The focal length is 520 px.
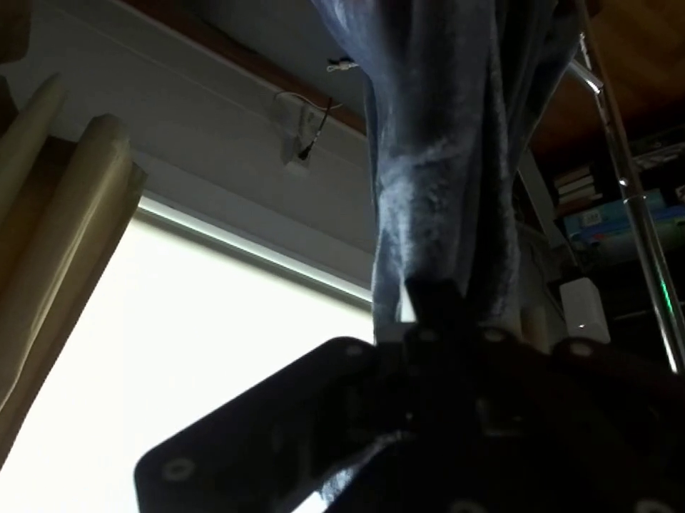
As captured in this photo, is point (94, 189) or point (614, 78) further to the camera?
point (614, 78)

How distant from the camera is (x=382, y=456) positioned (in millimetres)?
92

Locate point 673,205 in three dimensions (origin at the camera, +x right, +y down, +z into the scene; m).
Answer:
(1.084, -0.167, 1.736)

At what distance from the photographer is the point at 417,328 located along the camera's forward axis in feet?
0.430

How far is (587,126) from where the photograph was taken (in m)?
1.929

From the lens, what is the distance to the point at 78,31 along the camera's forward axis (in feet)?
5.036

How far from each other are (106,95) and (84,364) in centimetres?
78.9

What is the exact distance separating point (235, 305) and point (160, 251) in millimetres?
235

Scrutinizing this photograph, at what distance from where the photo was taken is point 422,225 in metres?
0.159

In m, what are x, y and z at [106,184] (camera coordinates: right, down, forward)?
(-0.490, -0.149, 1.081)

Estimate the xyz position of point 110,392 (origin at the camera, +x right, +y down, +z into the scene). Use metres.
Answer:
(-0.496, 0.292, 1.108)

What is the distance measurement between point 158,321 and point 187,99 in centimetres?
76.5

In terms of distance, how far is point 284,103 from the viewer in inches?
70.83

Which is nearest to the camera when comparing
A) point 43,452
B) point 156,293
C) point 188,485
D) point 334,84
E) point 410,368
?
point 188,485

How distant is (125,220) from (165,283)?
196mm

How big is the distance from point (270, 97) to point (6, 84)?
0.898m

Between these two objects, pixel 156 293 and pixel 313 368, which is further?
pixel 156 293

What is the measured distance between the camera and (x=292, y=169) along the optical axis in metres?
1.718

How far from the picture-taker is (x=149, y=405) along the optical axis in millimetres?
1146

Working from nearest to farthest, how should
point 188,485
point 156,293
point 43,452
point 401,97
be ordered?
1. point 188,485
2. point 401,97
3. point 43,452
4. point 156,293

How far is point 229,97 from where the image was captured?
5.697ft

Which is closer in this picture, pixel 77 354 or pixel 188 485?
pixel 188 485

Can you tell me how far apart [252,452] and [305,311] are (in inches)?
55.13
